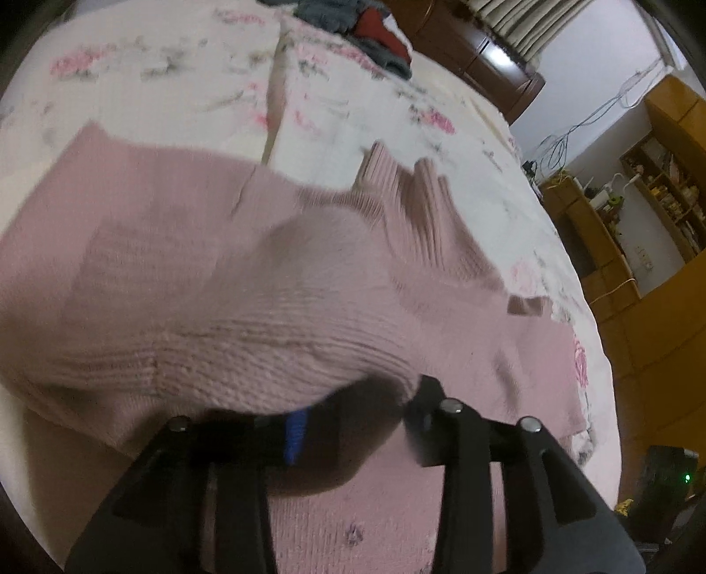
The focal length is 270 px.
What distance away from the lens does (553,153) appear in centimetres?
146.4

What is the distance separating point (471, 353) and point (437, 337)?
3.9 centimetres

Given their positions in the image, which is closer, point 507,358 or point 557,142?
point 507,358

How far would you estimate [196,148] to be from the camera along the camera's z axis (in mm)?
146

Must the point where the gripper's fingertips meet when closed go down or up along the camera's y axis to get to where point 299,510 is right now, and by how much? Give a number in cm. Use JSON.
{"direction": "down", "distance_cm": 6.0}

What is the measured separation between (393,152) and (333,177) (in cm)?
14.1

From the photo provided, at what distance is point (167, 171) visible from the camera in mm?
126

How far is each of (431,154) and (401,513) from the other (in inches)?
18.07

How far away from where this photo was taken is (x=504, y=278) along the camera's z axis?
29.5cm

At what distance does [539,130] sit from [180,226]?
7.069 ft

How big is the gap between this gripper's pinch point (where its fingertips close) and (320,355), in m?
0.062

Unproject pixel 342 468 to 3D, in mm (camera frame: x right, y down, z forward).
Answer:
(-5, 80, 104)

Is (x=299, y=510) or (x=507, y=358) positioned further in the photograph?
(x=507, y=358)

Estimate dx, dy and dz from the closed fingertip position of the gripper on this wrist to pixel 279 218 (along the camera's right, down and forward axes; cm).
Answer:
(-4.6, -8.1, 3.1)

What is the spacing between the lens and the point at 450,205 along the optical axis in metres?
0.299

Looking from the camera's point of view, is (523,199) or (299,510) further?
(523,199)

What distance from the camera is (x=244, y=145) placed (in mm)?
184

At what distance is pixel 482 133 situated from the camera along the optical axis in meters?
0.752

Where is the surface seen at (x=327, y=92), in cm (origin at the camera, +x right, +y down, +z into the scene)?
(-3.9, -29.6, 32.1)

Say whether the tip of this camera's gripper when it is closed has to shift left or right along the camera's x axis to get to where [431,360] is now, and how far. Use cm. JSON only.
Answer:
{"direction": "right", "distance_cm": 5.2}

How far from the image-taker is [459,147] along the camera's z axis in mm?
491

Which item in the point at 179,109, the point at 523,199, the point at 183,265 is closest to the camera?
the point at 183,265

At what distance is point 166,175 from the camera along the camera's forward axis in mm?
125

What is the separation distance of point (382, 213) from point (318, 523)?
194 millimetres

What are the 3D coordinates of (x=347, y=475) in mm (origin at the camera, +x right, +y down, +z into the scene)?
(-3, 84, 105)

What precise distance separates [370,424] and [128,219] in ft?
0.503

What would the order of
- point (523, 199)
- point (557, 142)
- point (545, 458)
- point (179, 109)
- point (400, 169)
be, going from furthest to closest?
point (557, 142), point (523, 199), point (400, 169), point (179, 109), point (545, 458)
